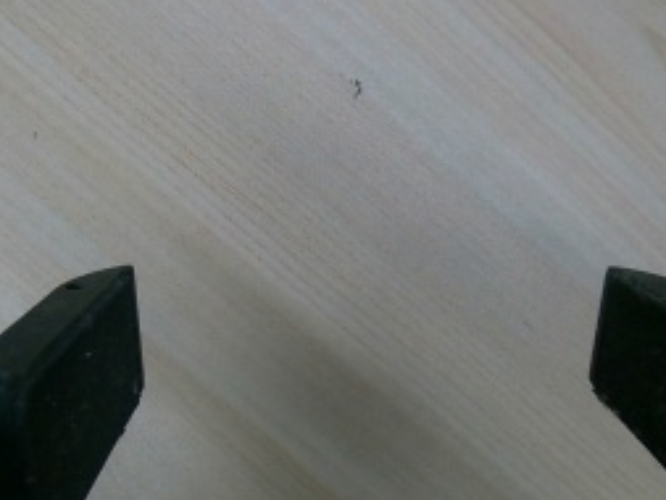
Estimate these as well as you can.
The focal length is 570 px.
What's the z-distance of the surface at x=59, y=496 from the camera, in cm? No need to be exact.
7 cm
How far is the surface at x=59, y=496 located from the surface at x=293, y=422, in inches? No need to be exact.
3 in
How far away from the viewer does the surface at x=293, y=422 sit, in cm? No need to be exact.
14 cm
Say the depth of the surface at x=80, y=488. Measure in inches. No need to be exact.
3 in
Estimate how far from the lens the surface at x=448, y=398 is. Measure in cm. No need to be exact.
14 cm
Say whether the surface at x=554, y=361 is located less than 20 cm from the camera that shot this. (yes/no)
Yes
